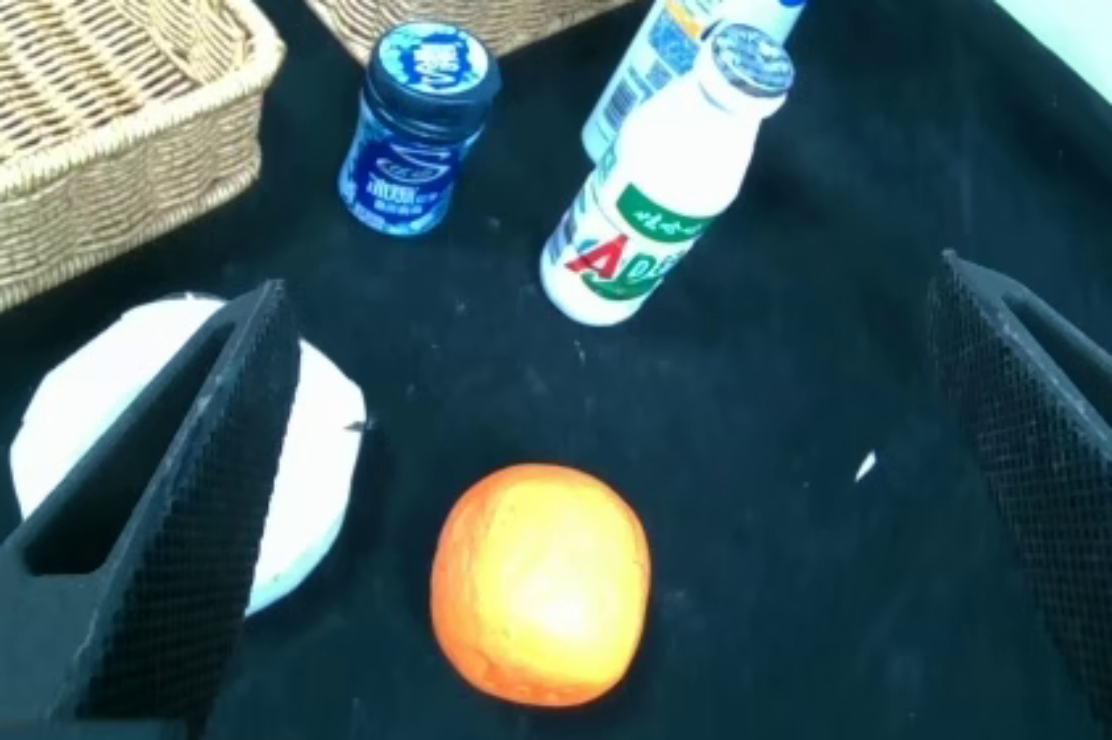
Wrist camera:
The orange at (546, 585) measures 68 millimetres across.
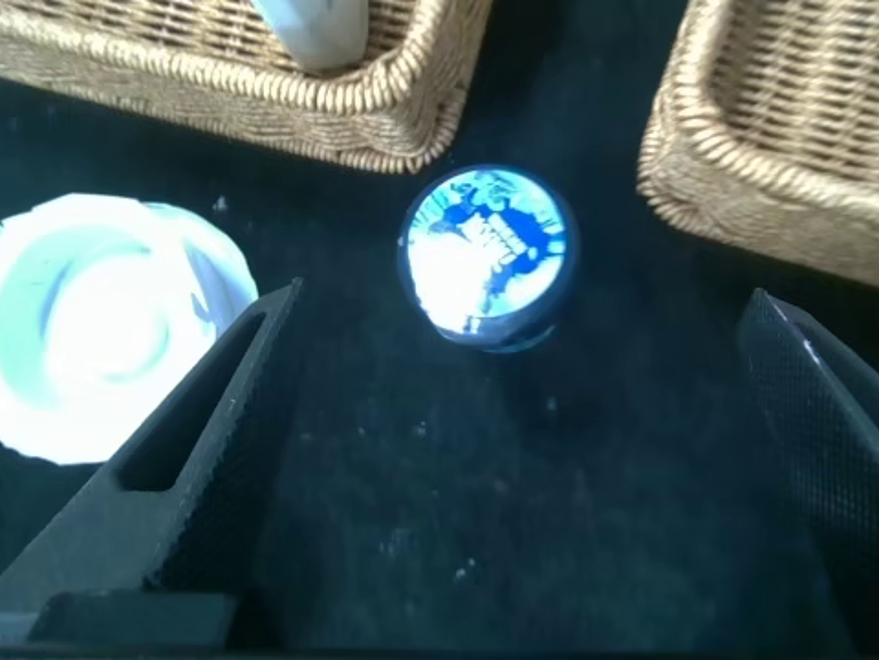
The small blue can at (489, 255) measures 44 millimetres across.
